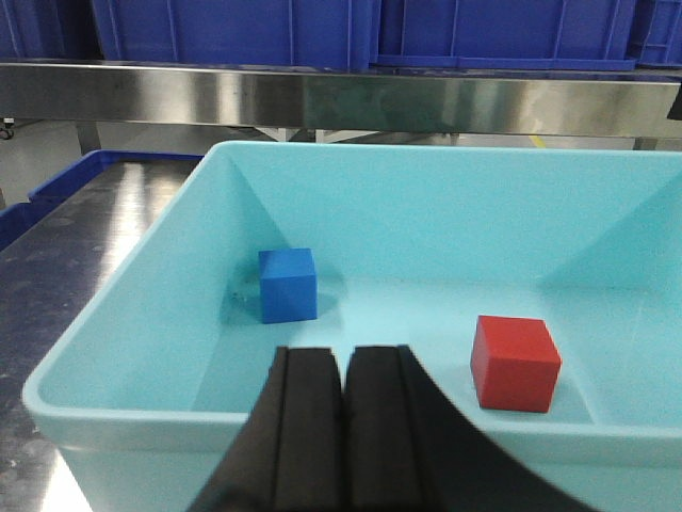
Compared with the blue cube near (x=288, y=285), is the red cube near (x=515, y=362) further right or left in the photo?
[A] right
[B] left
[A] right
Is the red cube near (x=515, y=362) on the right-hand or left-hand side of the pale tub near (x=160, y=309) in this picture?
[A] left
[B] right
[B] right
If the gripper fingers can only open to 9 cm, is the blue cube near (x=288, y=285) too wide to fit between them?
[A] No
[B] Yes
[A] No
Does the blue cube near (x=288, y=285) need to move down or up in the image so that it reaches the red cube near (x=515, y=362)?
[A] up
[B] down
[B] down
